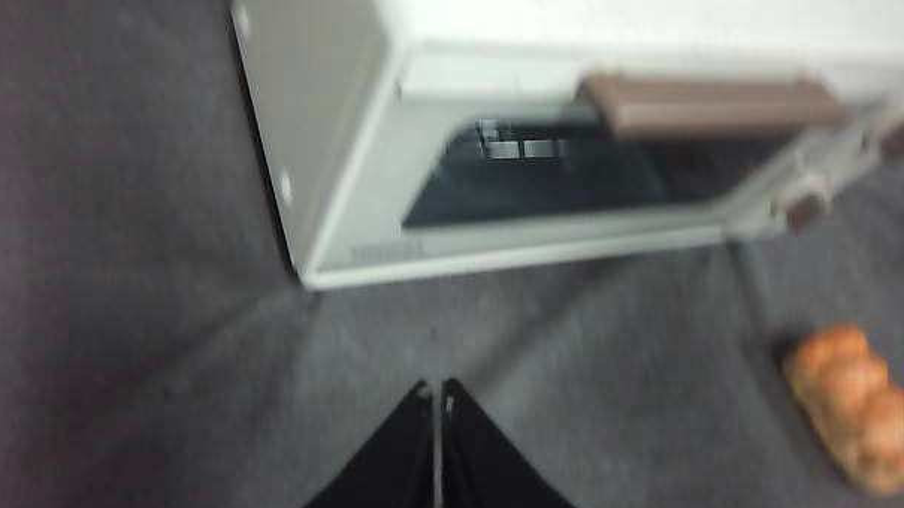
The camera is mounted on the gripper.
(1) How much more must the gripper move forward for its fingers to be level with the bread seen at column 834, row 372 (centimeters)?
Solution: Around 27.4cm
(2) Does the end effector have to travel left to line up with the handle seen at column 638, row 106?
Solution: No
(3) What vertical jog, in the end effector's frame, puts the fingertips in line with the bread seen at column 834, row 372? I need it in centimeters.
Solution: 16.8cm down
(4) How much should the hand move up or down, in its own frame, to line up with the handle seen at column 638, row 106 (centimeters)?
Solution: 2.9cm up
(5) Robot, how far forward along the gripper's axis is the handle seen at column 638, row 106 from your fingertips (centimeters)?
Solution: Around 14.0cm
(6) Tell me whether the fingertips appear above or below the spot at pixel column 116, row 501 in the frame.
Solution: Above
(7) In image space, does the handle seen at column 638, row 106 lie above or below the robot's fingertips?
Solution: Above
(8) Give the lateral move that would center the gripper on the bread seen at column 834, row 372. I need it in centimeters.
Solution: 26.0cm to the right
